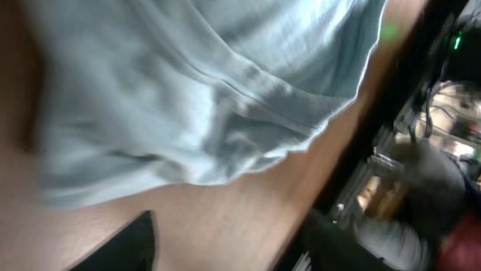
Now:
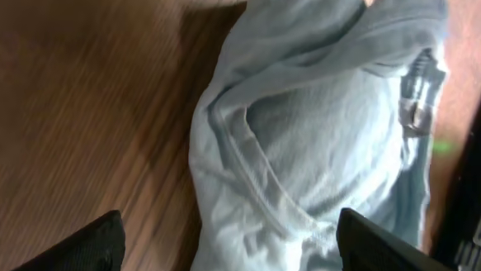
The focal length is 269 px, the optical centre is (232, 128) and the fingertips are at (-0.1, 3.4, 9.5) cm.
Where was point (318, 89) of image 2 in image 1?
out of view
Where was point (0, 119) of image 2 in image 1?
out of view
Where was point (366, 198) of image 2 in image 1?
[304, 34]
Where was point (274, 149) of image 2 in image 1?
out of view
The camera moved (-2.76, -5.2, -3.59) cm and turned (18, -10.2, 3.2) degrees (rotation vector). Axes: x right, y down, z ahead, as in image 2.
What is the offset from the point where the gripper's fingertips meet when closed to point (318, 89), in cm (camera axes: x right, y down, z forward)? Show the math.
In image 1: out of view, so can't triangulate
Estimated depth ≈ 12.9 cm
Right of the camera = (x - centre x) * depth / focal length = (318 - 232) * 12.9 / 269 = 4.1 cm
Down from the camera = (y - centre y) * depth / focal length = (89 - 128) * 12.9 / 269 = -1.9 cm
Offset = (right, down, depth) - fingertips = (4.1, -1.9, 12.9) - (-0.1, 3.4, 9.5) = (4.2, -5.3, 3.4) cm
Would the fingertips close on that exact spot? no
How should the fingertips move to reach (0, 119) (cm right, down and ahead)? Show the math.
In image 1: out of view, so can't triangulate
Estimated depth ≈ 11.9 cm
Right of the camera = (x - centre x) * depth / focal length = (0 - 232) * 11.9 / 269 = -10.3 cm
Down from the camera = (y - centre y) * depth / focal length = (119 - 128) * 11.9 / 269 = -0.4 cm
Offset = (right, down, depth) - fingertips = (-10.3, -0.4, 11.9) - (-0.1, 3.4, 9.5) = (-10.2, -3.8, 2.4) cm
Would the fingertips close on that exact spot? no
